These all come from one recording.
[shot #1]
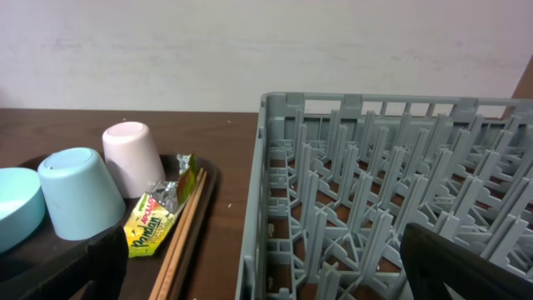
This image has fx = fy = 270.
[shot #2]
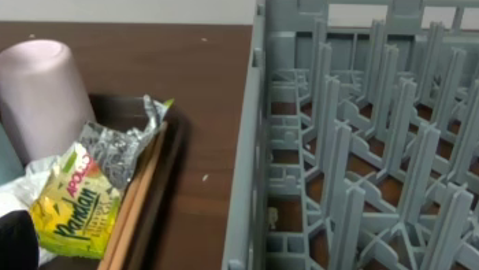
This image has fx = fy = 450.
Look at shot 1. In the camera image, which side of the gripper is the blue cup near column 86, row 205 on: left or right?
Left.
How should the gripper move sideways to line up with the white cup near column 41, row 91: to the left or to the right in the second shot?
Left.
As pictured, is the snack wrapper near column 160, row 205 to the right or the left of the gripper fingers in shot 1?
Left.
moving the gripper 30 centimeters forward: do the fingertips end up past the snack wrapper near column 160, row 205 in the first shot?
Yes.
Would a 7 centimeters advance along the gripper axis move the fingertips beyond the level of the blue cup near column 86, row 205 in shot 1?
No.
